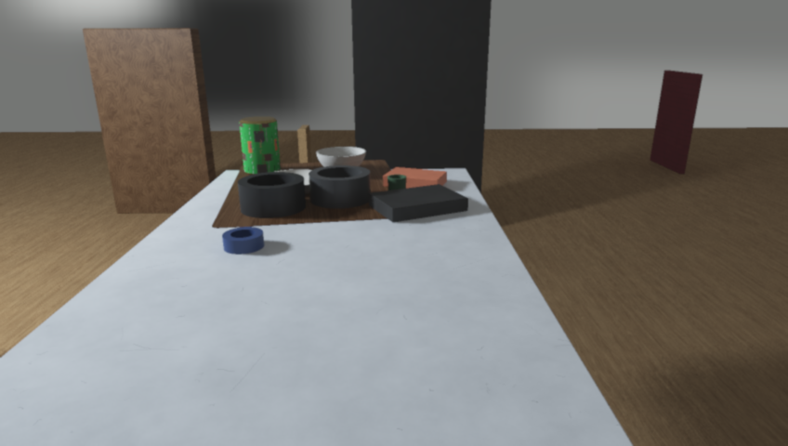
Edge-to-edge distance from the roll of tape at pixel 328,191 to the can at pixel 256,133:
18.3 centimeters
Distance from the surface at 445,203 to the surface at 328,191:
19.1 centimeters
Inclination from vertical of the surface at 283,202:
0 degrees
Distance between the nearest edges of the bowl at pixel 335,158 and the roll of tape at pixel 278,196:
14.2 centimeters
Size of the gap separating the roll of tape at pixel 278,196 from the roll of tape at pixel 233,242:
9.1 centimeters
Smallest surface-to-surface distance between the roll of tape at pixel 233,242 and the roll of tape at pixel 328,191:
16.4 centimeters
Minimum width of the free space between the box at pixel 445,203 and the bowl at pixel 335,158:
17.5 centimeters
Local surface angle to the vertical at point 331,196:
0 degrees
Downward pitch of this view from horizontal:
19 degrees
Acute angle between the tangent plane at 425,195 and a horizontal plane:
0 degrees
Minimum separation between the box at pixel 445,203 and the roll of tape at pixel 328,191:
1.1 centimeters
